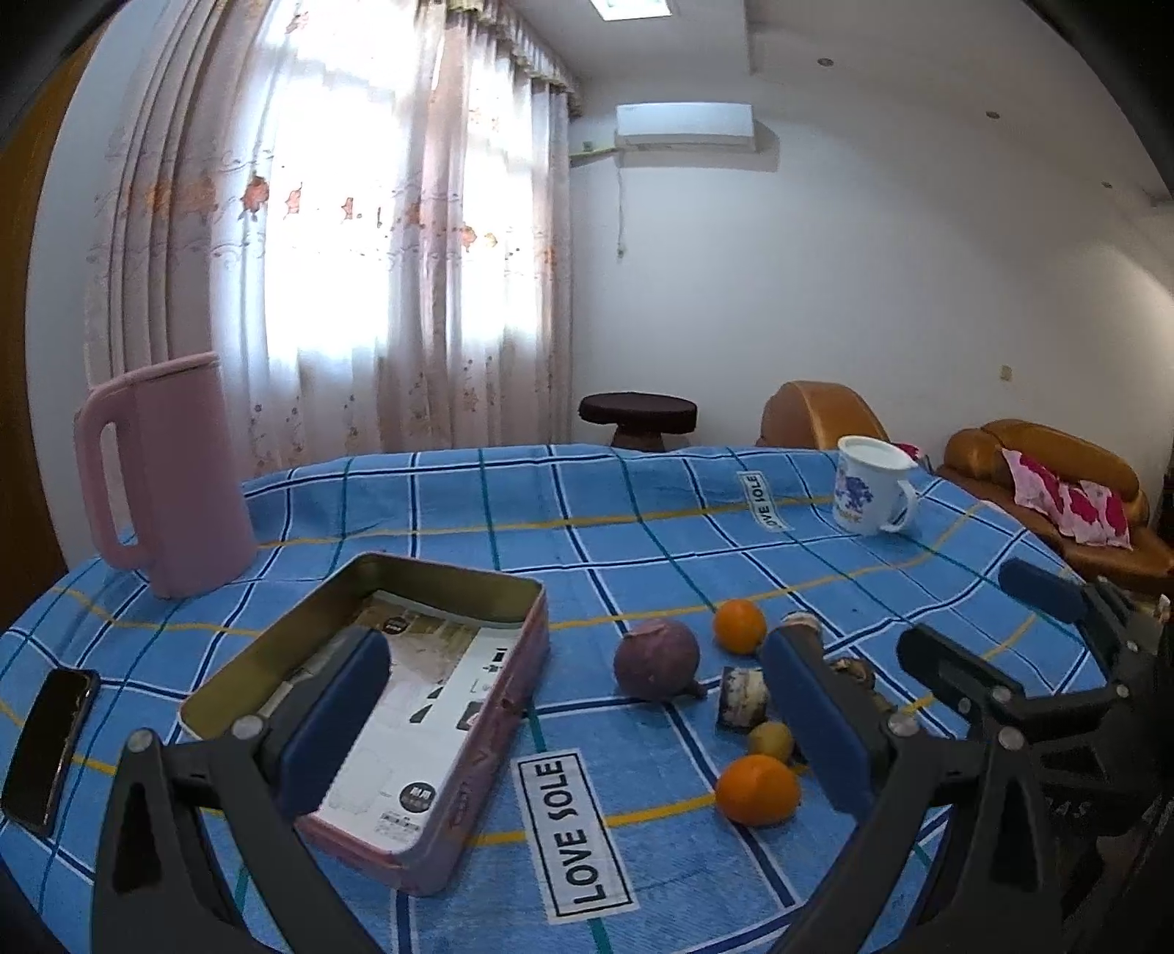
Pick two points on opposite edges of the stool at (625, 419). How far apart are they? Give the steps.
Actual size ≈ 57.7 cm
Edges: (579, 415), (695, 427)
Apparent size = sqrt((695 - 579)^2 + (427 - 415)^2) = 117 px
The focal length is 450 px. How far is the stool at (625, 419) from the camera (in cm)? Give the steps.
Depth = focal length * actual size / apparent size = 450 * 57.7 / 117 = 221.9 cm
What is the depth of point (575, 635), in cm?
30.3
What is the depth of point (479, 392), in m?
1.804
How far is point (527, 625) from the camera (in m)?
0.240
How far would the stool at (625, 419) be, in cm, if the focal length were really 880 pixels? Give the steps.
Depth = focal length * actual size / apparent size = 880 * 57.7 / 117 = 434.0 cm
